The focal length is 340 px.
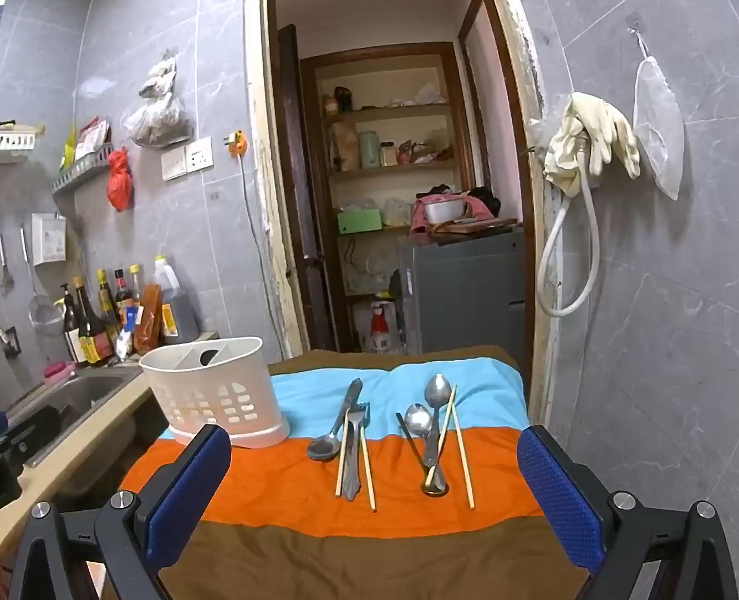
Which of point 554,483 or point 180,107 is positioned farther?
point 180,107

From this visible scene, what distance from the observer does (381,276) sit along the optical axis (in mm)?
2075

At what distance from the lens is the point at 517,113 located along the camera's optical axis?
0.785 m

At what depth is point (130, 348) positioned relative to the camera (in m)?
0.789

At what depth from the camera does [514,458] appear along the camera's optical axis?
0.322 metres

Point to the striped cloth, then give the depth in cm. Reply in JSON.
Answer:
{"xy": [375, 579], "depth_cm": 20.0}

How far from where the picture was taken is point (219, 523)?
26.4 cm

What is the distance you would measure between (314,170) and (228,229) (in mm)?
1170

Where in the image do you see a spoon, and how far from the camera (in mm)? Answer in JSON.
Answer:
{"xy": [326, 442], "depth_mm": 388}

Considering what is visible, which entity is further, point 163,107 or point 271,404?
point 163,107

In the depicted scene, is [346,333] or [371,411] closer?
[371,411]

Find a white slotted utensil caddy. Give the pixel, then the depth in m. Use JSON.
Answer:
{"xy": [217, 394], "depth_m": 0.359}

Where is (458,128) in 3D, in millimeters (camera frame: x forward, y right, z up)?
(1822, 526, 1043)

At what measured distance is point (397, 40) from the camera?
1.692 m

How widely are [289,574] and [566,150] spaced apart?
0.840m

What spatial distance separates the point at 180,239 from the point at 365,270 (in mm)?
1358

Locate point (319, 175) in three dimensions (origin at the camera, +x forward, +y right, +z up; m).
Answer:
(1.883, -0.291, 0.729)

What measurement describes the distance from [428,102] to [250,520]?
7.132 ft

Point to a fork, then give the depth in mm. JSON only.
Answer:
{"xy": [355, 446], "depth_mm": 376}

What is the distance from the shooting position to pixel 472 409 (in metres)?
0.421

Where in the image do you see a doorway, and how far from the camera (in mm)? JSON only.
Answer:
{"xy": [402, 208], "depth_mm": 2064}

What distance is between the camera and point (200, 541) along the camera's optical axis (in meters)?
0.238
